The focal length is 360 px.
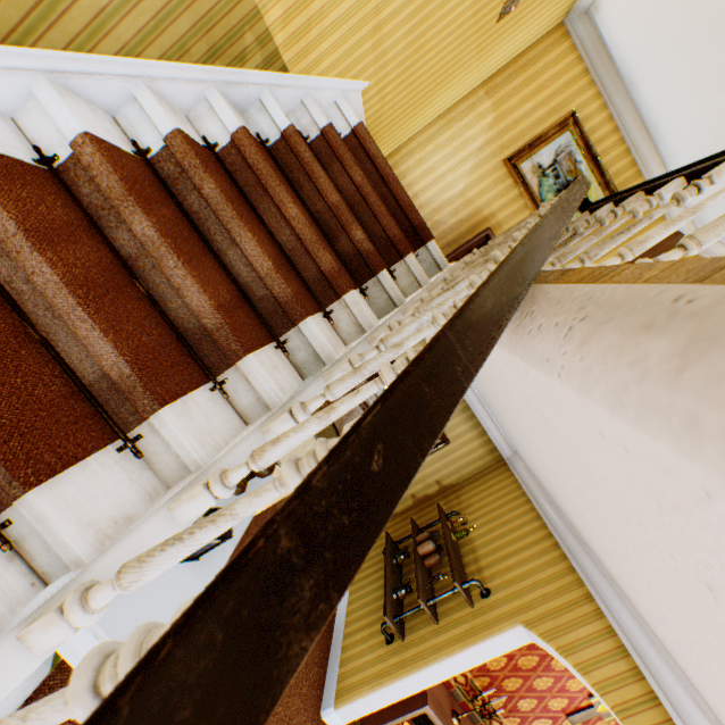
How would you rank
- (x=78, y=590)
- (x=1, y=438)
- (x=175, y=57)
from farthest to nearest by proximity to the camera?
(x=175, y=57) → (x=1, y=438) → (x=78, y=590)

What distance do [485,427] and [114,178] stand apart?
528 cm

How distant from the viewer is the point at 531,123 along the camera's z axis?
471 cm

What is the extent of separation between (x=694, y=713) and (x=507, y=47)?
19.7ft

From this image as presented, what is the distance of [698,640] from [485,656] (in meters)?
3.00

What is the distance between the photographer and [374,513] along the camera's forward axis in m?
0.53

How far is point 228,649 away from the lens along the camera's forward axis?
36 centimetres

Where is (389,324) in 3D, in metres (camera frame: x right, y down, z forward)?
(0.15, -0.21, 2.04)

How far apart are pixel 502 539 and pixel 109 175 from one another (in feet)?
15.9

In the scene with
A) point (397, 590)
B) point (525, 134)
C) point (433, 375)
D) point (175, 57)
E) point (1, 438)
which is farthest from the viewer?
point (525, 134)

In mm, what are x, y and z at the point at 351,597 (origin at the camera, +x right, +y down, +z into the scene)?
(-149, 3249, 5030)

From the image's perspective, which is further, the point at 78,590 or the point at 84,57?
the point at 84,57

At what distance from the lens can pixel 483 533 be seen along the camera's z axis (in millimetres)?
4589

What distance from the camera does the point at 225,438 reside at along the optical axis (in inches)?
59.4

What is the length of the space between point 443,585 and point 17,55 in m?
5.23

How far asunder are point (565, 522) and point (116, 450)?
165 inches

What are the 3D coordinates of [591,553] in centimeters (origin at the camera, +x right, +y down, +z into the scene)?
(214, 179, 339)

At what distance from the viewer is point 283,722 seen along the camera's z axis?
133 inches

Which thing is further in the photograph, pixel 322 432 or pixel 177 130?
pixel 322 432

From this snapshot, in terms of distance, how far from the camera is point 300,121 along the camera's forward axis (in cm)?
263

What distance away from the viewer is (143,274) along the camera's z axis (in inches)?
61.9

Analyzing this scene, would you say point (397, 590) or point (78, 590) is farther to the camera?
point (397, 590)

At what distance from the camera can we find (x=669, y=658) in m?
2.44
